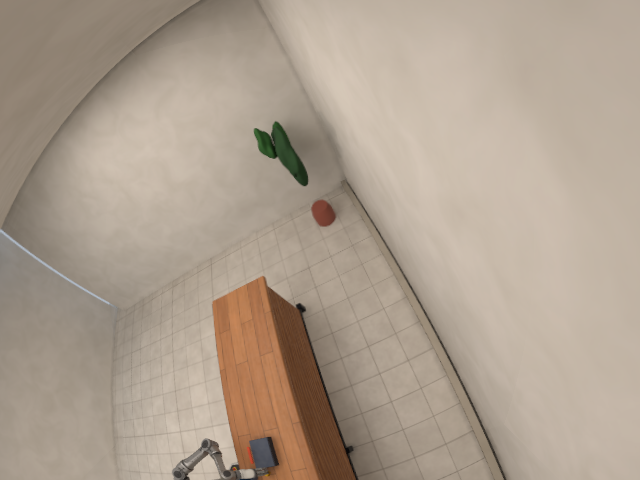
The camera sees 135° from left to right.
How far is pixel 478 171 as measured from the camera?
1.743 feet

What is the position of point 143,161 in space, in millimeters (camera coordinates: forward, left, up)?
(2662, 2085, 927)

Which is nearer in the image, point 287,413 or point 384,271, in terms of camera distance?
point 287,413

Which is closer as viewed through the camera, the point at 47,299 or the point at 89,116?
the point at 89,116

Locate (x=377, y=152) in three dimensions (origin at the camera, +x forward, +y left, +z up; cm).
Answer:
(135.3, -30.0, 45.7)

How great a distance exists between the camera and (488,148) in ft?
1.471

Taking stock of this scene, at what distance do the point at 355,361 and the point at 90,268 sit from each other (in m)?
4.356

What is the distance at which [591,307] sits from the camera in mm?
294

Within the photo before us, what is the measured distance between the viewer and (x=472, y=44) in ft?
1.027

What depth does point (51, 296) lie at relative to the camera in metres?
3.055

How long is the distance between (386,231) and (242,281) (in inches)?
82.55

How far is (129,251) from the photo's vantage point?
3494 millimetres

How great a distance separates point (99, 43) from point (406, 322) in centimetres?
318.0

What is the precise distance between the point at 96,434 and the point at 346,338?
4485 mm

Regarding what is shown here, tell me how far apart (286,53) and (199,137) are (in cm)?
133.1

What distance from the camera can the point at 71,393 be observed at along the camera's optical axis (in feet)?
8.437

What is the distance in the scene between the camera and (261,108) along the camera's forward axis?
8.959 feet

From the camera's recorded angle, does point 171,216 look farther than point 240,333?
Yes

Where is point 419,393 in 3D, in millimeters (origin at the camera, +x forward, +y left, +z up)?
(2078, -897, -1384)

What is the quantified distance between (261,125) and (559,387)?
324.3cm

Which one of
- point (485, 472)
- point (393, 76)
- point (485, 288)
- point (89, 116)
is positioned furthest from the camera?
point (89, 116)

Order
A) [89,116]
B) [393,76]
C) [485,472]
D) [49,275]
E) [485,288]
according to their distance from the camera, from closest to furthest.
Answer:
[393,76], [485,288], [485,472], [89,116], [49,275]

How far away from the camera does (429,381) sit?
2.104m
